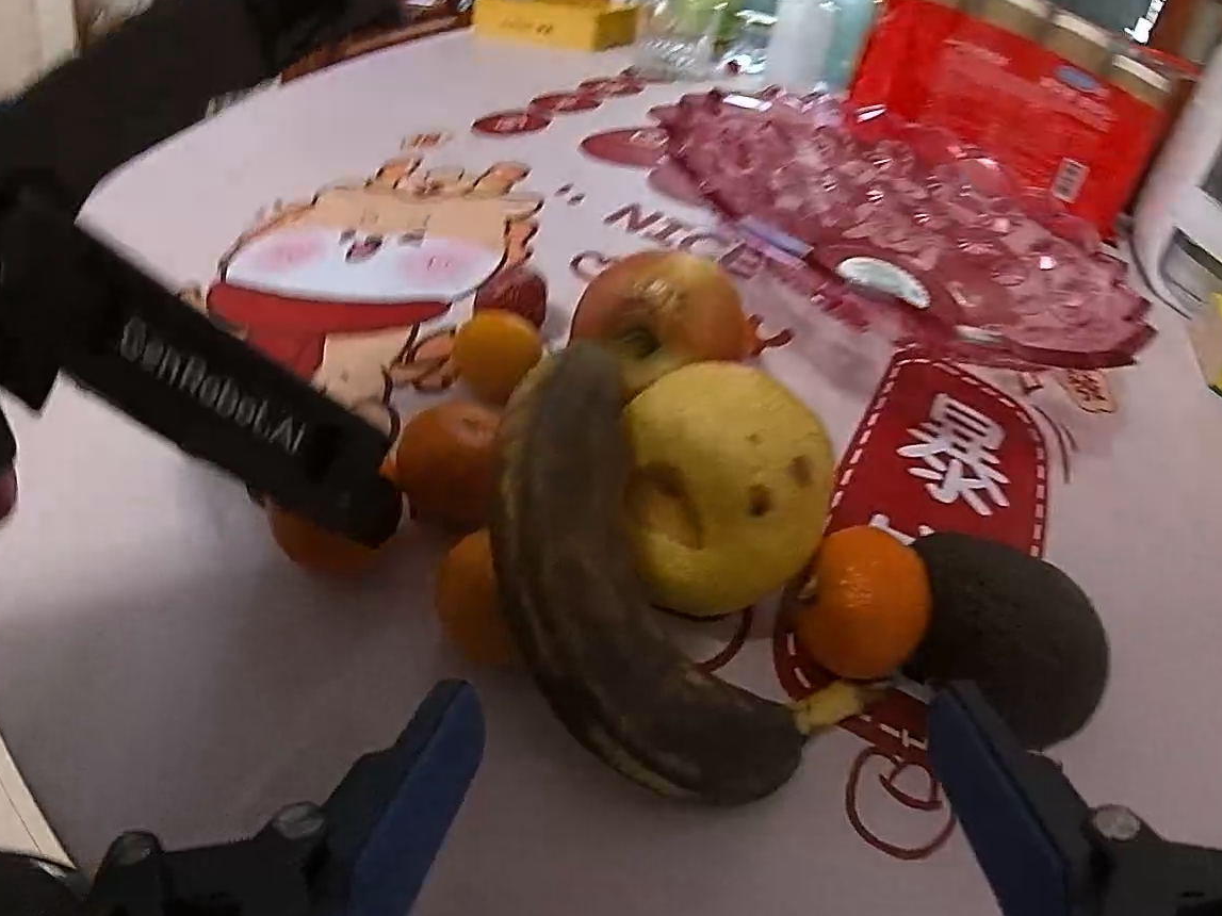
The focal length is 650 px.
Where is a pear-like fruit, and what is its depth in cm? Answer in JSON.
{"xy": [726, 491], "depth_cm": 16.1}
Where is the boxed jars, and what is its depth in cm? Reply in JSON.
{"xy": [1003, 86], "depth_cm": 43.6}
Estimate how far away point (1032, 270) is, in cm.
35.2
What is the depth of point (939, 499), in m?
0.260
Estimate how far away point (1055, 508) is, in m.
0.272
